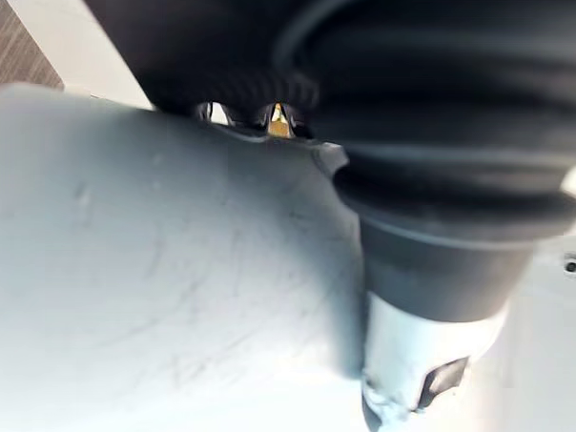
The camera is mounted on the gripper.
What's the depth of the cup at (155,278) in this frame?
1: 6.6 centimetres 2: 9.6 centimetres 3: 4.5 centimetres 4: 14.0 centimetres
Answer: 1
From the camera, how far is the point at (187,214)?
1: 16.3 centimetres 2: 10.8 centimetres 3: 7.2 centimetres 4: 24.6 centimetres
Answer: 3
Work out how far the point at (39,219) is from the camera's viewpoint.
1: 3.6 centimetres 2: 1.2 centimetres 3: 2.1 centimetres 4: 6.3 centimetres
Answer: 4
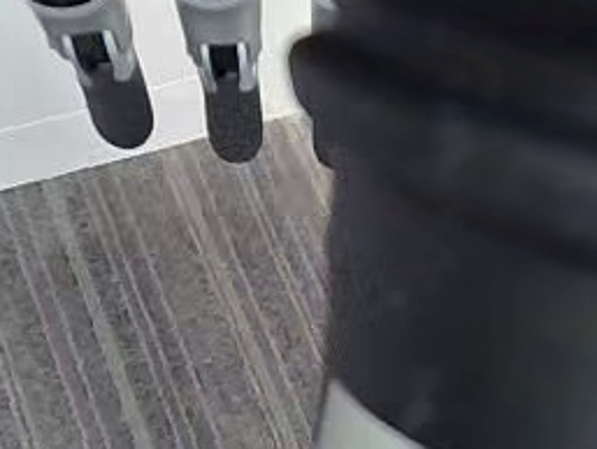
What's the depth of the point at (142,170) in this frame?
1: 71.0 centimetres 2: 658.8 centimetres 3: 313.5 centimetres 4: 149.2 centimetres
Answer: 1
From the camera, how far is the point at (347,401)?
1: 3.6 centimetres 2: 2.5 centimetres 3: 5.1 centimetres 4: 7.4 centimetres
Answer: 4
Work out how far the point at (59,278) is from the camera's viewpoint.
1: 66.1 centimetres 2: 43.6 centimetres
Answer: 1
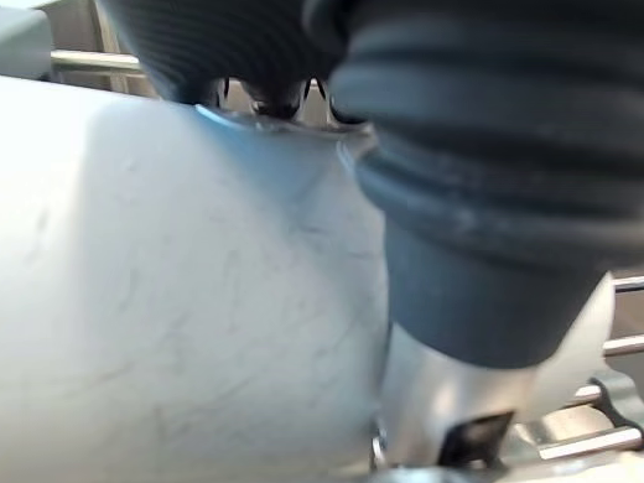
What's the depth of the grey cup at (156,306) in this frame?
1: 13.6 centimetres 2: 6.5 centimetres 3: 28.7 centimetres 4: 3.1 centimetres
Answer: 2
From the camera, how far is the point at (290,209)?
1: 4.5 centimetres 2: 13.8 centimetres 3: 7.9 centimetres
Answer: 3
Work out how far the point at (370,295) is from the camera's viewpoint.
1: 14.9 centimetres 2: 3.8 centimetres 3: 1.9 centimetres 4: 7.5 centimetres
Answer: 4
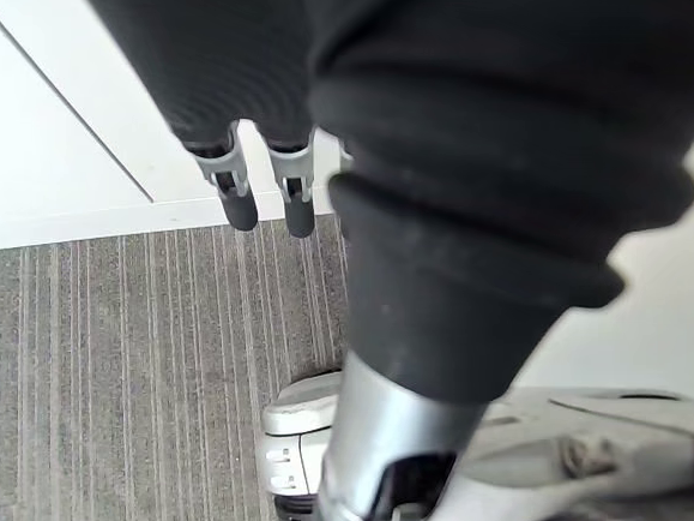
What's the depth of the point at (622,389) in this frame?
1: 3.7 centimetres 2: 7.4 centimetres 3: 1.8 centimetres 4: 15.1 centimetres
Answer: 4
From the camera, how far is the point at (125,21)?
1: 7.0 centimetres 2: 25.0 centimetres 3: 10.7 centimetres 4: 16.4 centimetres
Answer: 1
Work out how far the floor at (100,375) is from the camera's viewpoint.
1: 83.9 centimetres 2: 59.5 centimetres 3: 118.3 centimetres 4: 42.2 centimetres
Answer: 2
